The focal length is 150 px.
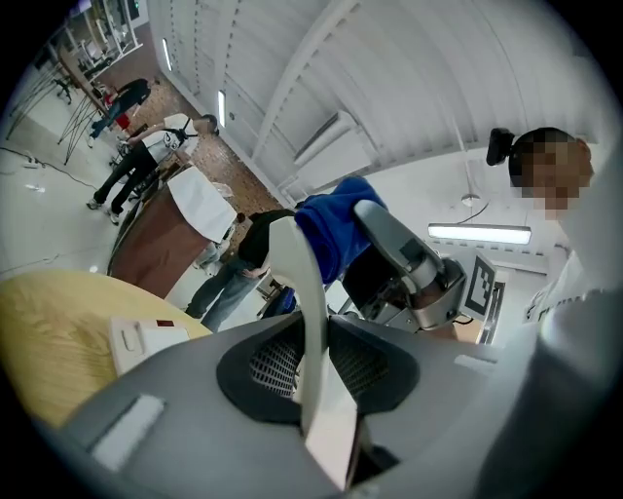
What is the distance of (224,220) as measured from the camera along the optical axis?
819mm

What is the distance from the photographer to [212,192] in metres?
0.686

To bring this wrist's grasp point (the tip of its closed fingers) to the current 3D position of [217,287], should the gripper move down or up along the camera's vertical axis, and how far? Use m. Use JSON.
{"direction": "down", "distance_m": 0.312}

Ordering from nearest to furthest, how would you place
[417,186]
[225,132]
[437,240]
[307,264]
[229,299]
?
[307,264]
[229,299]
[417,186]
[437,240]
[225,132]

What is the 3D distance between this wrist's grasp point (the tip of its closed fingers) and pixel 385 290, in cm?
9.0

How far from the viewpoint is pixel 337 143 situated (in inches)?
66.52

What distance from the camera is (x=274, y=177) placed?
4.264 m

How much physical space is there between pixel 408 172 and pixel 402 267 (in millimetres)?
2214

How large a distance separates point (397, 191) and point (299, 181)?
2216mm

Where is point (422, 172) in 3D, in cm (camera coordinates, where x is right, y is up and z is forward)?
(141.6, 93.1, 152.8)

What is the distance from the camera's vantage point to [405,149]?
1463mm

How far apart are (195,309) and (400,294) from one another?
1.624m

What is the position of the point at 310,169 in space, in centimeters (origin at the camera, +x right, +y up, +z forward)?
(-5.6, 134.9, 243.8)

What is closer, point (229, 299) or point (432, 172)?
point (229, 299)

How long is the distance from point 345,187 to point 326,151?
2165 millimetres

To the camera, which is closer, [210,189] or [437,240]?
[210,189]

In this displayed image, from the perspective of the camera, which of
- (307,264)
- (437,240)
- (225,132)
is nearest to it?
(307,264)

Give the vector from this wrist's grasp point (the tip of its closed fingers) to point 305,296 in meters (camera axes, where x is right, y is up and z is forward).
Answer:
(-0.014, 0.017, -0.009)

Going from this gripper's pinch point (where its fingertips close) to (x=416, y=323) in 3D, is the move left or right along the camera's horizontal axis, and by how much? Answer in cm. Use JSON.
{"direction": "right", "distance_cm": 9.4}

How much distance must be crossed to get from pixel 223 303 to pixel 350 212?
126.6 cm

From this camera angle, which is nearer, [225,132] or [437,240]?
[437,240]

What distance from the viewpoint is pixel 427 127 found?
3.521 ft

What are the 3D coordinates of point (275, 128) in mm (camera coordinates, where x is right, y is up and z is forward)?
(-771, 2428, 2533)

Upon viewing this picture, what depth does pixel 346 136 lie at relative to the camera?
153.4 centimetres

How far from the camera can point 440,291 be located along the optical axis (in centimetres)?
11.0

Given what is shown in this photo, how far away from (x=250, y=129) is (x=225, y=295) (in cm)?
379.4

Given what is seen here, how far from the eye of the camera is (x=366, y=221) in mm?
135
